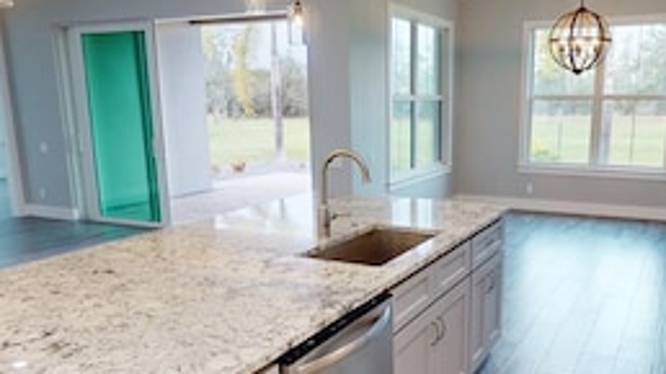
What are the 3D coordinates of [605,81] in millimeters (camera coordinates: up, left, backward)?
(1197, -3155, -6833)

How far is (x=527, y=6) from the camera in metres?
7.12

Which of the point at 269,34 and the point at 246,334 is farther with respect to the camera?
the point at 269,34

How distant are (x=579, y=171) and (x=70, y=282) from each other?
630 cm

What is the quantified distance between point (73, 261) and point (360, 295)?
1099 millimetres

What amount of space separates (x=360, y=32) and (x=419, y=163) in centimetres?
211

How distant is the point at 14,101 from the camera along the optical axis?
7535 mm

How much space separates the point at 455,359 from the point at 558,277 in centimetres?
237

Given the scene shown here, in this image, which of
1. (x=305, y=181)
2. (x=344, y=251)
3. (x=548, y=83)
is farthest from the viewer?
(x=305, y=181)

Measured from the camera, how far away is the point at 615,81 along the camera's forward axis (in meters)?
6.79

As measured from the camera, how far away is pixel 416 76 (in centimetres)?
681

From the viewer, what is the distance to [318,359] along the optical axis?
1615mm

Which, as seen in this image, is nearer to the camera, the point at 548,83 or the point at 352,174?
the point at 352,174

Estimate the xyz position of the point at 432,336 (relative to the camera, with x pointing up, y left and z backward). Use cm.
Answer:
(-62, -42, -245)

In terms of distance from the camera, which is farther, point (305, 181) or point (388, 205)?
point (305, 181)

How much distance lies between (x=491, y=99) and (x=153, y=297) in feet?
20.7

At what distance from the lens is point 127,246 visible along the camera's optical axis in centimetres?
249

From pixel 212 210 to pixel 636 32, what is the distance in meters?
5.48

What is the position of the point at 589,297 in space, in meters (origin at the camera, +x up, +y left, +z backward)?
(-0.81, -1.88, -4.23)

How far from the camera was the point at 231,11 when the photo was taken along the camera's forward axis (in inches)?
232

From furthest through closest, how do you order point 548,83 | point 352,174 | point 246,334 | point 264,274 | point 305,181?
point 305,181 → point 548,83 → point 352,174 → point 264,274 → point 246,334

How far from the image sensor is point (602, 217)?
22.5 feet

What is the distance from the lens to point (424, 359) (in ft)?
7.92
